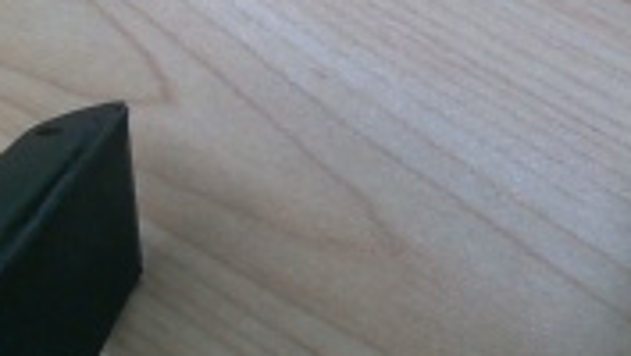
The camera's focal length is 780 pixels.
The spot at (500, 247) lies at roughly 105 mm from the camera.
From the viewpoint of this photo, the spot at (286, 243) is 107 mm away.
Checking the spot at (16, 37) against the spot at (76, 304), the farther from the camera turns out to be the spot at (16, 37).
